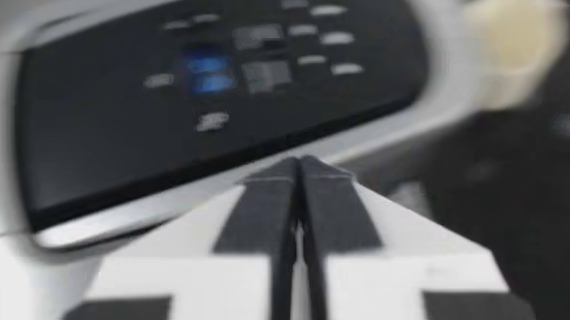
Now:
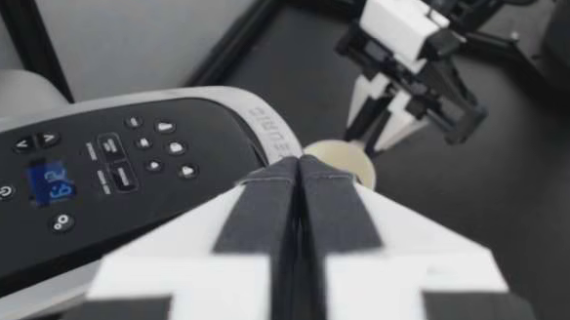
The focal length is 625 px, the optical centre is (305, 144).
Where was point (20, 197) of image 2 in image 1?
[175, 88]
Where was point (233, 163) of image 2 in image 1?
[399, 61]
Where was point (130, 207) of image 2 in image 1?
[285, 108]
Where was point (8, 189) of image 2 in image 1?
[163, 78]
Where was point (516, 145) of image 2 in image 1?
out of view
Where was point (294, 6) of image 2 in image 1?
out of view
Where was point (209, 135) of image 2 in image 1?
[374, 23]
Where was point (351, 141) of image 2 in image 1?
out of view
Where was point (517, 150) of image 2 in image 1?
out of view
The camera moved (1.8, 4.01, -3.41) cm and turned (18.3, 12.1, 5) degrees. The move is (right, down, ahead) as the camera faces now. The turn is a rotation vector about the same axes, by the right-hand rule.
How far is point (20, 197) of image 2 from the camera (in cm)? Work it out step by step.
Same point in image 1: (175, 88)
Lens distortion: small
With the camera's turn undone = (175, 88) rotated by (-18.3, -12.1, -5) degrees = (26, 313)
Disparity in y = 313 - 197 = 116 px
Pixels from centre = 313 - 144 = 169 px
Depth = (focal length × move down - pixels from centre × move ahead) / disparity = (625 × 4.01 - 169 × (-3.41)) / 116 = (2506.25 - (-576.29)) / 116 = 3082.54 / 116 = 26.6 cm
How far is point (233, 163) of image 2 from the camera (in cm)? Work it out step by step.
Same point in image 1: (399, 61)
Lens distortion: small
With the camera's turn undone = (399, 61) rotated by (-18.3, -12.1, -5) degrees = (267, 261)
Disparity in y = 261 - 163 = 98 px
Pixels from centre = 261 - 144 = 117 px
Depth = (focal length × move down - pixels from centre × move ahead) / disparity = (625 × 4.01 - 117 × (-3.41)) / 98 = (2506.25 - (-398.97)) / 98 = 2905.22 / 98 = 29.6 cm
